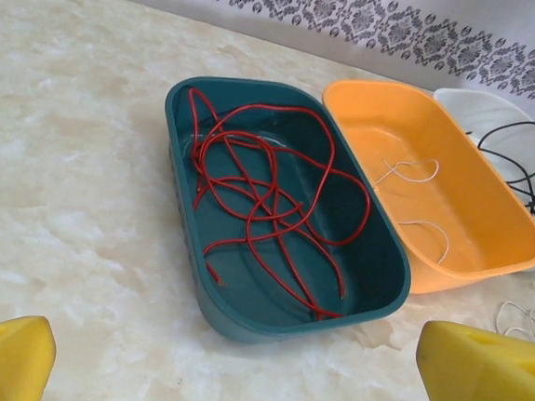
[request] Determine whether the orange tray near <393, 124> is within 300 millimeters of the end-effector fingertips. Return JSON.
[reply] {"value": false}
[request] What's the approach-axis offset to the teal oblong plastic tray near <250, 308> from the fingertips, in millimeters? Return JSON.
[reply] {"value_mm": 153}
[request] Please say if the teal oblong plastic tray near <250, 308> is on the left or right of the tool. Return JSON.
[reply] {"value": "right"}
